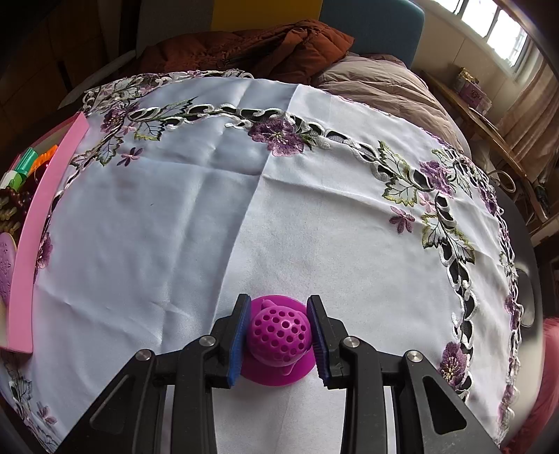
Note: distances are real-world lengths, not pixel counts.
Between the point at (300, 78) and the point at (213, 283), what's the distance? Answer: Best guess: 467 millimetres.
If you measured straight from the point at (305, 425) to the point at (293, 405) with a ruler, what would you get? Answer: Looks like 17 millimetres.
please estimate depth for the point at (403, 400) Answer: 52 millimetres, roughly.
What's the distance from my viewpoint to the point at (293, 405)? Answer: Looks like 103 millimetres.
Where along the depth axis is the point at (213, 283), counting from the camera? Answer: Estimated at 129 millimetres.
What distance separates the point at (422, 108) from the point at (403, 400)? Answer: roughly 505 millimetres
